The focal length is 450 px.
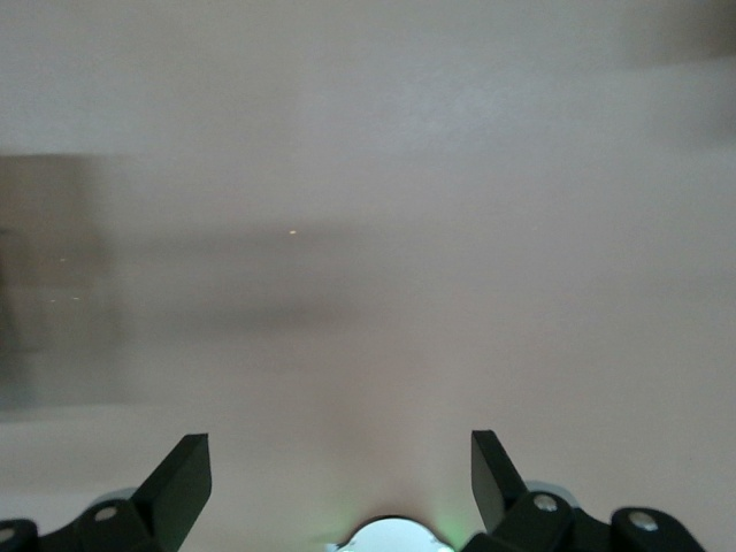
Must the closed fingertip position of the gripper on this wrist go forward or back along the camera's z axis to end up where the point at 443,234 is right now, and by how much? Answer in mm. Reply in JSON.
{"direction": "forward", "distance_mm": 404}

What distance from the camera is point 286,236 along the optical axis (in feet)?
1.88

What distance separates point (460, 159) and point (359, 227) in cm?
15.0

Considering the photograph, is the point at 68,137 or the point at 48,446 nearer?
the point at 68,137

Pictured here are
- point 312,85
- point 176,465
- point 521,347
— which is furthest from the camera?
point 521,347

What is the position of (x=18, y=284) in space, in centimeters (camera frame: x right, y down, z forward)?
(-47.9, 0.9, 59.9)

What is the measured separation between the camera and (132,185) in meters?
0.56

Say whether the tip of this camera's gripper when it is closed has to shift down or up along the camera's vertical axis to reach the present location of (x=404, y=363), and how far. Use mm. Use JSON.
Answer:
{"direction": "down", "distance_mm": 60}

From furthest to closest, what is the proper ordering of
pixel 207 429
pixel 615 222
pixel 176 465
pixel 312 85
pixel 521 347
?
pixel 207 429 → pixel 521 347 → pixel 615 222 → pixel 312 85 → pixel 176 465

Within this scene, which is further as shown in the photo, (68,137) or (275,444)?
(275,444)

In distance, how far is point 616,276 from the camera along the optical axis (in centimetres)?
57.7

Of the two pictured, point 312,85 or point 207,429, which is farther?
point 207,429

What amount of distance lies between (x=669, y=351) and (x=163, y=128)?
72.3cm

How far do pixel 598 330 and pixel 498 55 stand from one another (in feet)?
1.23

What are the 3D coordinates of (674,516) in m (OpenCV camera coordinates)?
(0.463, 0.365, 0.673)

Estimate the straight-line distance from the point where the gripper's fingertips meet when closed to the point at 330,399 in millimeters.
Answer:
487

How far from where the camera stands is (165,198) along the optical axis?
564 millimetres

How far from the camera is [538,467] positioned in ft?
2.15

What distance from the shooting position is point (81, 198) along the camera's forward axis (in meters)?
0.57

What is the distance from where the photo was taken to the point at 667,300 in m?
0.58

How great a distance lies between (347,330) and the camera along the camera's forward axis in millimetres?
606

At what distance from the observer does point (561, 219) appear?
55.9 cm

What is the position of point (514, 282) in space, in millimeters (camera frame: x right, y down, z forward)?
(188, 6, 582)

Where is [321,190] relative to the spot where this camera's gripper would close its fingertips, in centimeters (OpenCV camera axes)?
(-5.1, -16.9, 39.3)

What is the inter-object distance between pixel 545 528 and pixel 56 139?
2.173 ft

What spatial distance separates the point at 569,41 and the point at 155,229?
0.55m

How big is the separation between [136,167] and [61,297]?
0.21 metres
